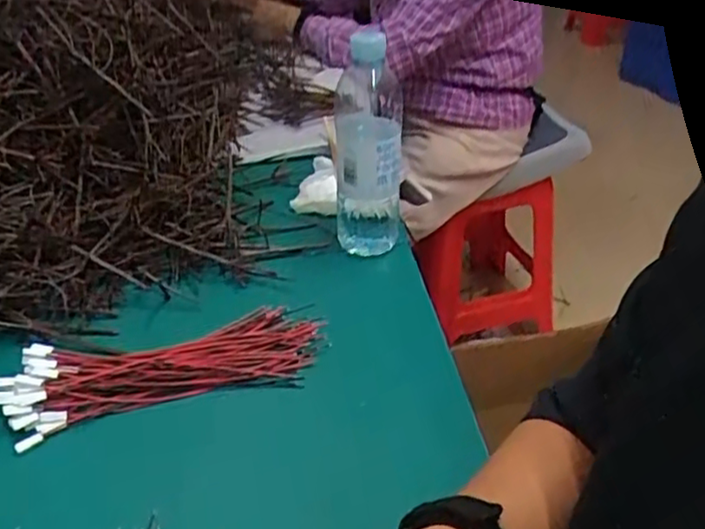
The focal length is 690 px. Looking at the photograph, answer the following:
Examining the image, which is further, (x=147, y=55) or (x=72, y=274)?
(x=147, y=55)

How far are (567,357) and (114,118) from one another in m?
0.997

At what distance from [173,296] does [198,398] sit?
0.493ft

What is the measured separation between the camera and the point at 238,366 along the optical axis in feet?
1.929

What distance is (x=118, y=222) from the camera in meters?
0.686

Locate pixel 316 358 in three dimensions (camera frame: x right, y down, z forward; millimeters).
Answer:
(-31, 81, 596)

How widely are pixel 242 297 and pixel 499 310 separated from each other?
3.552 feet

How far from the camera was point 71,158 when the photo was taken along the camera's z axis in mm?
691

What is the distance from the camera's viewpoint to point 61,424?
0.539 metres

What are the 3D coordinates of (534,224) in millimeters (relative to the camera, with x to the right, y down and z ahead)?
(420, -93, 1591)

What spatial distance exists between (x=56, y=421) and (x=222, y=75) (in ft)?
1.775

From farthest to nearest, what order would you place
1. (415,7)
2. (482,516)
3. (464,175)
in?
(464,175) > (415,7) > (482,516)

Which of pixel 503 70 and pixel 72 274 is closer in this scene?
pixel 72 274

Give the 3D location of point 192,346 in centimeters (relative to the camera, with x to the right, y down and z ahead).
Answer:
(-13.9, 7.1, 59.8)

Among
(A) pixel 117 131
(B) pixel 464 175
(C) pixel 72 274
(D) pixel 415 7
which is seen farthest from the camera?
(B) pixel 464 175

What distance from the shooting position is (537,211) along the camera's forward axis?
1.621m

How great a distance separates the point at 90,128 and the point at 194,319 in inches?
8.70

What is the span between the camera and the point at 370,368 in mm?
626

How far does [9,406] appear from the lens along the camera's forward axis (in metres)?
0.534

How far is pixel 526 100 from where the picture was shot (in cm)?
149.2

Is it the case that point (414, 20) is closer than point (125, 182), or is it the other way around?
point (125, 182)

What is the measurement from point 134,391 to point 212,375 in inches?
2.49

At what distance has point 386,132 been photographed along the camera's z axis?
2.288ft
